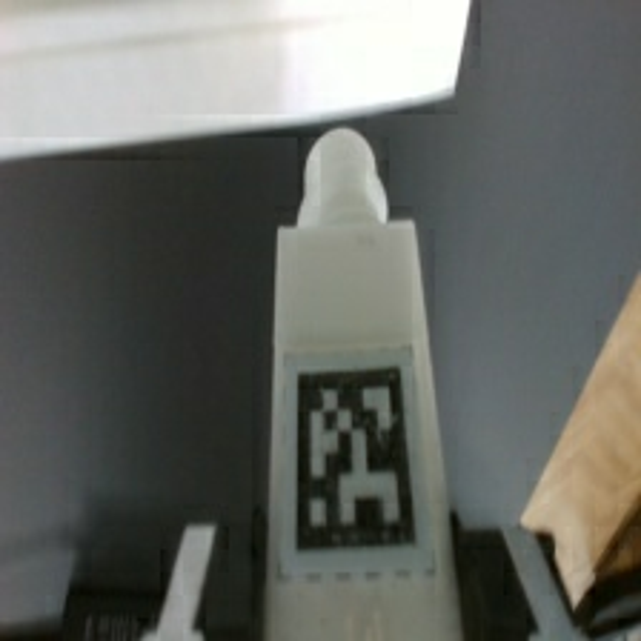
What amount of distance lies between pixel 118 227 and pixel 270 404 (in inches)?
4.64

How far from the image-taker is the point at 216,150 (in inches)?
7.97

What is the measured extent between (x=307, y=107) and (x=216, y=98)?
0.032m

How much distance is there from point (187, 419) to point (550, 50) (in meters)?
0.235

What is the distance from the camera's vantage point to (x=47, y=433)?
0.281 meters

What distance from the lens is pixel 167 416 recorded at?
0.290 metres

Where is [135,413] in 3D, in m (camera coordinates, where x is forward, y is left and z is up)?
(0.284, 0.118, -0.035)

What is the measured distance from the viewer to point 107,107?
0.499ft

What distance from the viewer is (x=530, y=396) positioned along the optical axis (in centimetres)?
33.7

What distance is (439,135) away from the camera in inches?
8.43

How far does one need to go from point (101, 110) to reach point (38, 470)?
20.9cm

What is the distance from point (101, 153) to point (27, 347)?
0.094m

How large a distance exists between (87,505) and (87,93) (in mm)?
233

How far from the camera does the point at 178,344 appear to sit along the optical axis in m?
0.259

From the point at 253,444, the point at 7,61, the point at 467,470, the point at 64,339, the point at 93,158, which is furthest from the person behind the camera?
the point at 467,470

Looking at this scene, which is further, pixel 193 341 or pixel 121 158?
pixel 193 341

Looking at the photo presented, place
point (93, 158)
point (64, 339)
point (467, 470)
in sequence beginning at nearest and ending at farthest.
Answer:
point (93, 158) → point (64, 339) → point (467, 470)

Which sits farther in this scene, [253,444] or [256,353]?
[253,444]

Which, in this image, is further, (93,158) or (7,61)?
(93,158)

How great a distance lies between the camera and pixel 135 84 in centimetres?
15.0

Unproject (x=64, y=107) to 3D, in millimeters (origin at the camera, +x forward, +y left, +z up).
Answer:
(150, 86, 39)

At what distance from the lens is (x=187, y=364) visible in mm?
269

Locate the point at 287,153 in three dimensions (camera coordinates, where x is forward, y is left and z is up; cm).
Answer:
(20.8, 1.7, 4.2)
